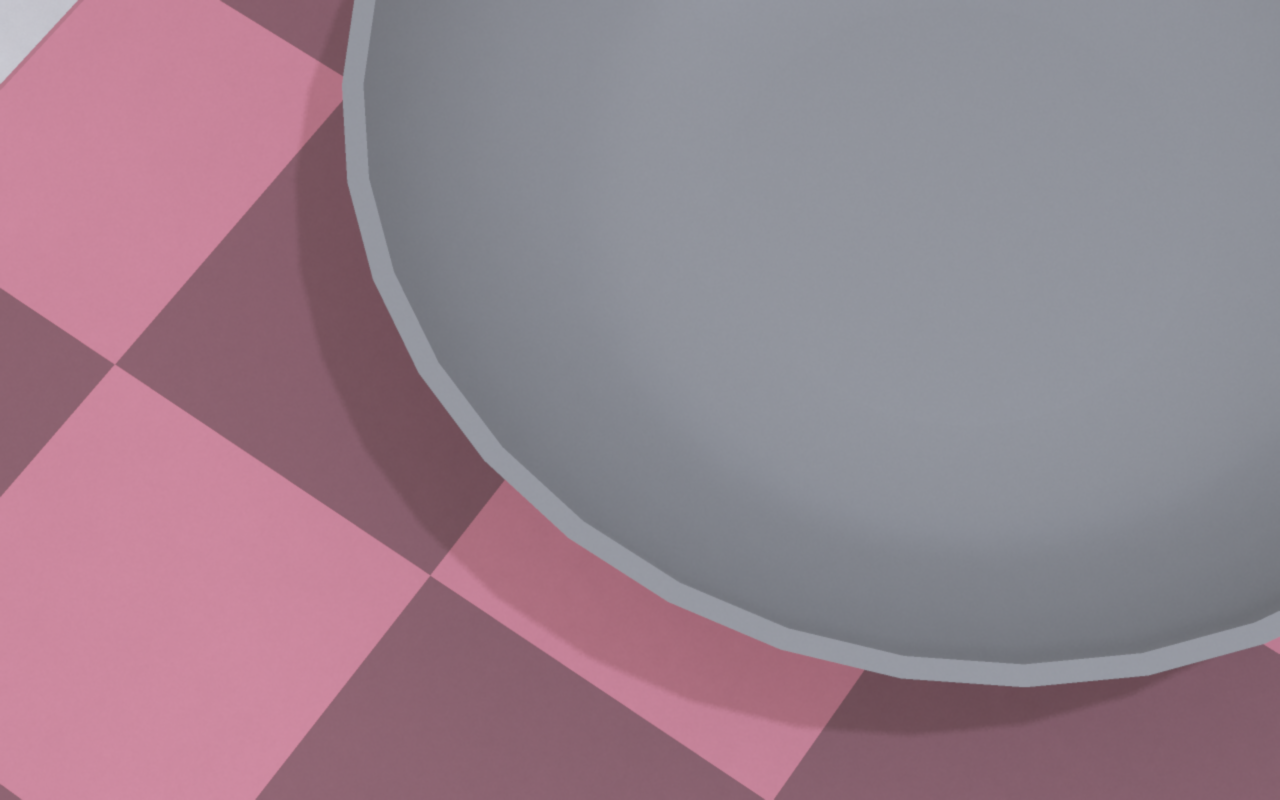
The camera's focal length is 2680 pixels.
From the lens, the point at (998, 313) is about 40 centimeters away.
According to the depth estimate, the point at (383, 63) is 38 centimeters from the camera.
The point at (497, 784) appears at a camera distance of 38 centimeters.
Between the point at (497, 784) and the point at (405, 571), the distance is 3 centimeters.
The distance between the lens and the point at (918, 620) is 36 centimeters.
